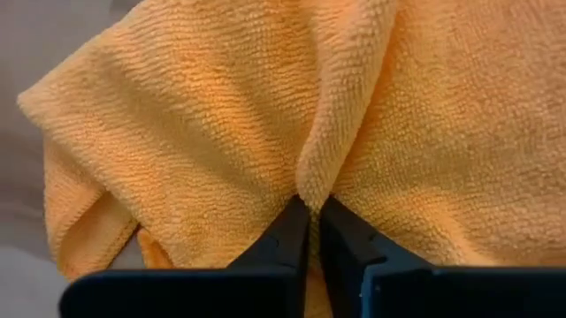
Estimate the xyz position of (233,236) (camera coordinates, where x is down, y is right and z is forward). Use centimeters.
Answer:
(2.7, -1.9, 10.1)

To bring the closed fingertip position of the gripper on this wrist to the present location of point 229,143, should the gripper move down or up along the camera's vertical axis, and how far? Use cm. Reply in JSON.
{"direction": "up", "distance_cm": 2.4}

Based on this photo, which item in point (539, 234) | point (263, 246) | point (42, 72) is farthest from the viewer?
point (42, 72)

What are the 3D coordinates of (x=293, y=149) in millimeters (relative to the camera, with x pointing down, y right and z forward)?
(-4, 2, 99)

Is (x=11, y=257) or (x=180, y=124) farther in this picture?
(x=11, y=257)

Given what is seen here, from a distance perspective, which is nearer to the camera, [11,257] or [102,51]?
[102,51]

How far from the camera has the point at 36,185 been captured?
0.373 feet

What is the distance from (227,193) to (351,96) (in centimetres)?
5.3

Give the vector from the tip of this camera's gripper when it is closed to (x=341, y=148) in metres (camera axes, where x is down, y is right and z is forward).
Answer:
(-0.022, 0.007, -0.018)

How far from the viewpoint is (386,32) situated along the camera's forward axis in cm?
8.6

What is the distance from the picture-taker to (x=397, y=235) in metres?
0.094

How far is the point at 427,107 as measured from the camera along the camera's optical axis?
9.0 centimetres

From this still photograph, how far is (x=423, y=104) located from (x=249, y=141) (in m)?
0.057

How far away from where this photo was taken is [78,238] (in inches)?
4.16

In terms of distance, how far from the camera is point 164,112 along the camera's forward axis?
9.5 cm

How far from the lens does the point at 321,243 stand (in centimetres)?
9.4

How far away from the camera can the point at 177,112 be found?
0.093m

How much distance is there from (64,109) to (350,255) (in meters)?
0.103

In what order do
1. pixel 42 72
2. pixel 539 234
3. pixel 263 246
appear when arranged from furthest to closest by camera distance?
pixel 42 72, pixel 539 234, pixel 263 246

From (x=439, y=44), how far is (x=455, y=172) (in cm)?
4.1

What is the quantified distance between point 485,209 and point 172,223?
10.5cm

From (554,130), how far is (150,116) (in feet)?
0.419

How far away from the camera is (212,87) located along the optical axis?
0.094 meters

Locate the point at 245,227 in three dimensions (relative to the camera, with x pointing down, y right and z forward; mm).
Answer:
(24, -15, 101)

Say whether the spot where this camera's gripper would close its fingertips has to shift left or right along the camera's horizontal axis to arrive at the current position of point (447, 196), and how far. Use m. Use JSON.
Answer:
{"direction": "right", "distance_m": 0.042}

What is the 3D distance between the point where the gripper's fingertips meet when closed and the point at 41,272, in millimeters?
116
